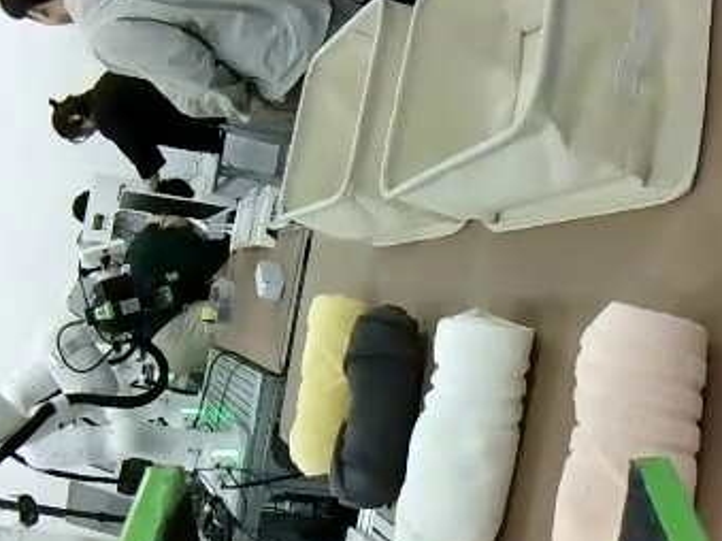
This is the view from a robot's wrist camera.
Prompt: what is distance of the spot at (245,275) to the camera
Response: The estimated depth of the spot at (245,275) from the camera is 273.1 cm.

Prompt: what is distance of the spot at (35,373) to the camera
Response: The estimated depth of the spot at (35,373) from the camera is 114.6 cm.

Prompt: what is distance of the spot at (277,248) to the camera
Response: The estimated depth of the spot at (277,248) from the camera is 239.0 cm.

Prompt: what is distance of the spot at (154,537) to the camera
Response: The estimated depth of the spot at (154,537) from the camera is 11.7 cm.

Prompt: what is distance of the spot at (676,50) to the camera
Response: The estimated depth of the spot at (676,50) from the camera is 48.8 cm.

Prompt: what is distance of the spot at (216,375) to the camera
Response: The estimated depth of the spot at (216,375) from the camera is 295.4 cm.

